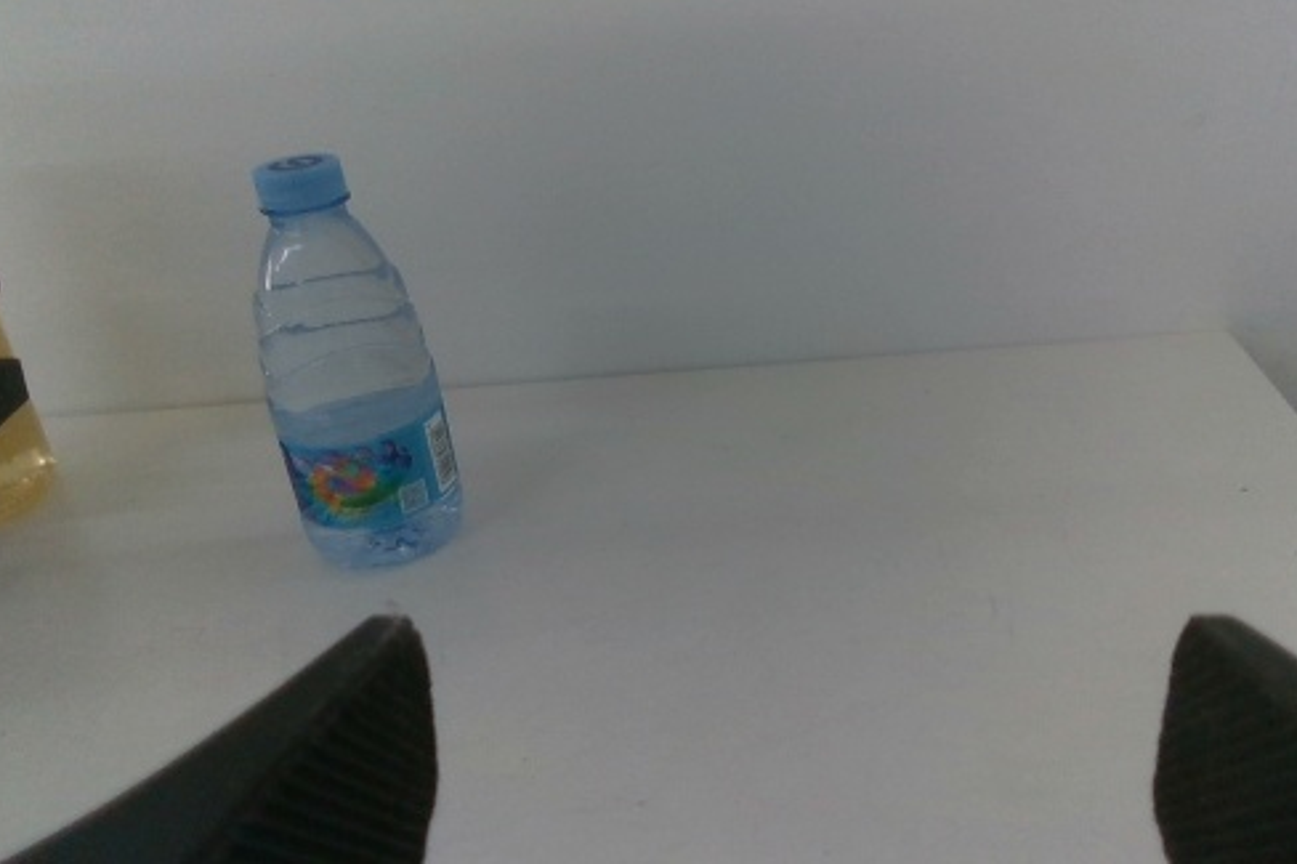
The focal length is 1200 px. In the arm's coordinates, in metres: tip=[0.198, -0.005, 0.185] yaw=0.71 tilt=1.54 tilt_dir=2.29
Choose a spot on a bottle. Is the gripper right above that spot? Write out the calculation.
Bottle: at (346, 360)
Spot straight below the gripper: below the image
Gap right in the image ≈ -0.168 m
Gap up in the image ≈ 0.341 m
Image right, in the arm's axes = (cos(yaw), sin(yaw)) = (cos(0.71), sin(0.71)) = (0.758, 0.652)
Image up, in the arm's axes = (-sin(yaw), cos(yaw)) = (-0.652, 0.758)
Move = gap right · image right + gap up · image up = -0.168 · (0.758, 0.652) + 0.341 · (-0.652, 0.758) = (-0.350, 0.149) m
Target = tip + move = (0.198, -0.005) + (-0.350, 0.149) = (-0.152, 0.144) m
Distance to move = √((-0.350)² + 0.149²) = 0.380 m
Lined up (within 0.02 m)? 0.380 ≥ 0.02, so no
